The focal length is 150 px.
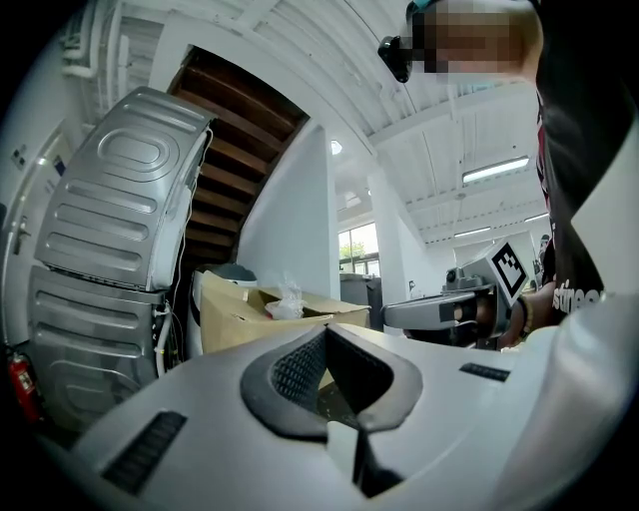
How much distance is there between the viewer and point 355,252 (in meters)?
4.317

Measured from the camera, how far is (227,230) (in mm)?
1755

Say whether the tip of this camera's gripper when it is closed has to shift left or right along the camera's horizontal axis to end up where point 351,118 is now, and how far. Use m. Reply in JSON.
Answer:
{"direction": "right", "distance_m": 0.314}

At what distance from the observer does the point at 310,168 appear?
125.7 cm

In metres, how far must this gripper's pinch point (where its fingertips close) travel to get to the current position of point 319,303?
0.560

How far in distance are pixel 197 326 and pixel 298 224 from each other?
1087mm

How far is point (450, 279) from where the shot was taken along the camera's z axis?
182 mm

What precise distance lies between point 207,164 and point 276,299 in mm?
1520

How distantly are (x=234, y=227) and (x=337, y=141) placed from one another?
5.293 ft

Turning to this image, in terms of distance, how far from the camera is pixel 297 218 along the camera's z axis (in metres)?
1.230

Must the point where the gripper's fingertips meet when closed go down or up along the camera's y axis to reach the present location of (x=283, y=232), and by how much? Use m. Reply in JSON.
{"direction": "up", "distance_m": 0.237}

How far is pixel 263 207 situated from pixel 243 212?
255 mm

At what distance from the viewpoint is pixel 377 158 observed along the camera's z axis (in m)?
1.742

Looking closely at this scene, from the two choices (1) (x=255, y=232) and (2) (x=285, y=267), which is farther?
(1) (x=255, y=232)

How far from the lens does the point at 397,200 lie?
244.6 centimetres

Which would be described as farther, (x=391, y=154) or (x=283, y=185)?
(x=391, y=154)

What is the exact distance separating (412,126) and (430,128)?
43.5 centimetres

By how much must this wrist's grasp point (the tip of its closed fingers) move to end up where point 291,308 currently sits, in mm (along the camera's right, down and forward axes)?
(-107, 141, 385)

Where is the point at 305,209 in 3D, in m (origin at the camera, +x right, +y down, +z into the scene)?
(-0.120, -0.346, 1.177)

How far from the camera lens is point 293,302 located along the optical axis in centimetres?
51.7

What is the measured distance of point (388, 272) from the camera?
57.93 inches

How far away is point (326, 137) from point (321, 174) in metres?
0.479

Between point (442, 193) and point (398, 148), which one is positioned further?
point (442, 193)

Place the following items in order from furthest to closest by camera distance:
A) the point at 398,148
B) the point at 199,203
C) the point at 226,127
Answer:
the point at 398,148 > the point at 199,203 > the point at 226,127

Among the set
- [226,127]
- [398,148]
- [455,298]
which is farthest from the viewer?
[398,148]

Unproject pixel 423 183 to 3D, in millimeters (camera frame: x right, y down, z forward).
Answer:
(1862, -1244, 2265)

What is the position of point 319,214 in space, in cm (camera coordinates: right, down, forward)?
(-0.7, -27.2, 105.3)
